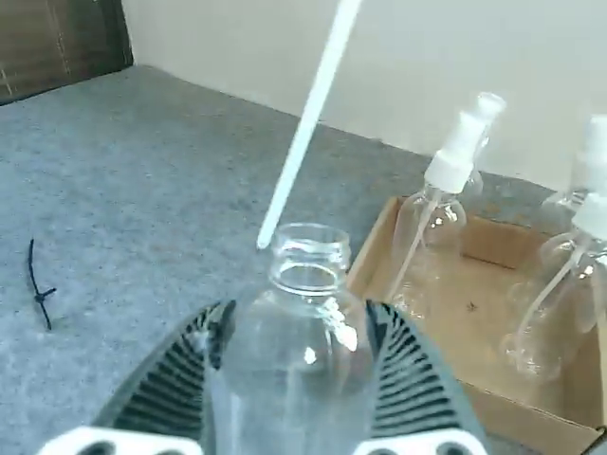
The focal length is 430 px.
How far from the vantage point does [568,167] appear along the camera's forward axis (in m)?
0.422

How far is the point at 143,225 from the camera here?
38.5 cm

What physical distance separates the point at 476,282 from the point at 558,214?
88mm

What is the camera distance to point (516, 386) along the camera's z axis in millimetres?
268

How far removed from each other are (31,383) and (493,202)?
40.5 cm

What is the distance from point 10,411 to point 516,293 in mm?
346

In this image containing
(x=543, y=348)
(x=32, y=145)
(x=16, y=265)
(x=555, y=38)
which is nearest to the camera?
(x=543, y=348)

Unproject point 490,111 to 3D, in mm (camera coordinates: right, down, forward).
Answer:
(102, -68, 251)

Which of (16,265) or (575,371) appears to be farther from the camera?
(16,265)

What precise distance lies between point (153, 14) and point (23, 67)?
20.2 centimetres

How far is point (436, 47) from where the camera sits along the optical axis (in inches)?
17.20

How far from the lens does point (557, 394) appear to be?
26.4 cm

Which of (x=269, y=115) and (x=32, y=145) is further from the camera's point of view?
(x=269, y=115)

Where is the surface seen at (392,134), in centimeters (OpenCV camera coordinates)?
(9.2, -11.3, 51.3)

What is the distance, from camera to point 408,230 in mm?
269

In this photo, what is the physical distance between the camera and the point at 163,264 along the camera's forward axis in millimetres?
345

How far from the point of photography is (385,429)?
8.3 centimetres
